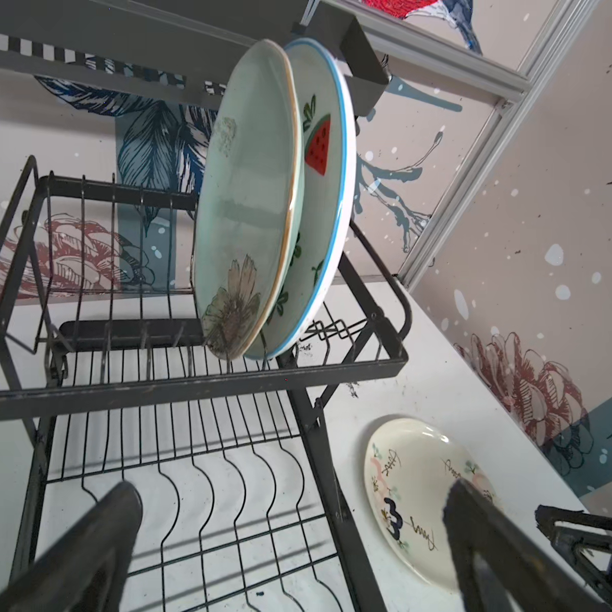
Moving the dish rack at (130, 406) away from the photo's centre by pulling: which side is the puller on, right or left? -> Left
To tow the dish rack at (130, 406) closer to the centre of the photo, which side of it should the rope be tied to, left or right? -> Right
